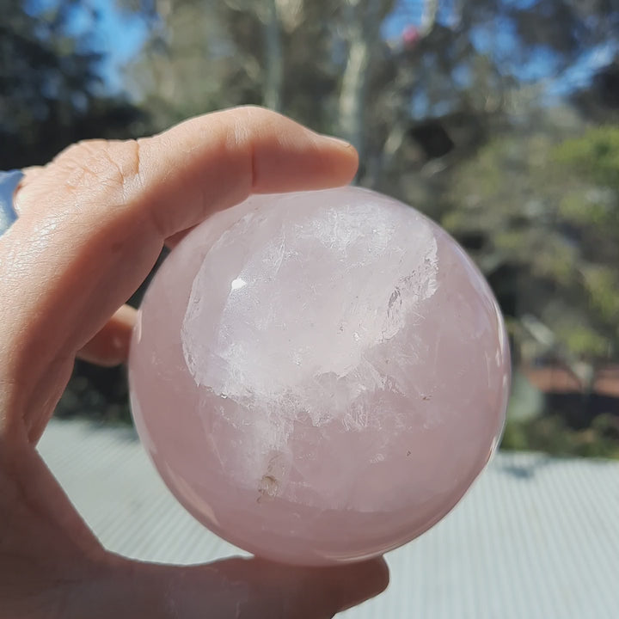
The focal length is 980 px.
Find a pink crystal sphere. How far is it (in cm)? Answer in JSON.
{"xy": [320, 376], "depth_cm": 20.0}
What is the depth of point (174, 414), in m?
0.21
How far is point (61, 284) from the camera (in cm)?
20.1
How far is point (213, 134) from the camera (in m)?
0.23
